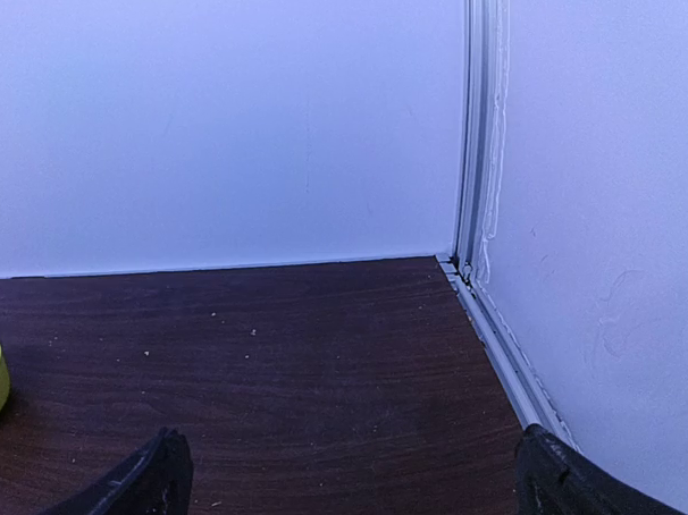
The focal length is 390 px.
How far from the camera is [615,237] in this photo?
0.246 m

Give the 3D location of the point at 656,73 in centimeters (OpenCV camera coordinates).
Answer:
(21.0, -12.2, 17.7)

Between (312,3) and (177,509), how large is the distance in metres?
0.461

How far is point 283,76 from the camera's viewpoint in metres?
0.411

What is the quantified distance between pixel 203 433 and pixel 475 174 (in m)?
0.415

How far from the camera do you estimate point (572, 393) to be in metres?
0.288

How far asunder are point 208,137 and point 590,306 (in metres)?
0.448

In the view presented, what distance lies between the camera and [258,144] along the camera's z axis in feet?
1.462

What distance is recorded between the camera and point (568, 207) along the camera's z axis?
11.76 inches

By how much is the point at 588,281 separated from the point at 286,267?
0.345m

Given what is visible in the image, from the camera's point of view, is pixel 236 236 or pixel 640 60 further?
pixel 236 236

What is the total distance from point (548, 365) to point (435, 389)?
0.380ft

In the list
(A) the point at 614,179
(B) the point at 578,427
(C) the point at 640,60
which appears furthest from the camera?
(B) the point at 578,427

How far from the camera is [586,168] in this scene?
27.0 cm

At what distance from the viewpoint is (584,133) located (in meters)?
0.266

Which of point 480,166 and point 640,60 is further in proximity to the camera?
point 480,166

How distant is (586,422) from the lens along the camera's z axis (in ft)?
0.866

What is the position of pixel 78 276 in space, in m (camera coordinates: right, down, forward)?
(-0.391, 0.030, 0.476)

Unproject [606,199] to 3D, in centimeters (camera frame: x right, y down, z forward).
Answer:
(20.6, -4.5, 25.1)

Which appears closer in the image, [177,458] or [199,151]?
[177,458]

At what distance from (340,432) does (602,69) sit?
0.348 metres

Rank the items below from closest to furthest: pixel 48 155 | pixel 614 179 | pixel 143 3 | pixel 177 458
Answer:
pixel 177 458
pixel 614 179
pixel 143 3
pixel 48 155

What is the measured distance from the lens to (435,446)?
254mm
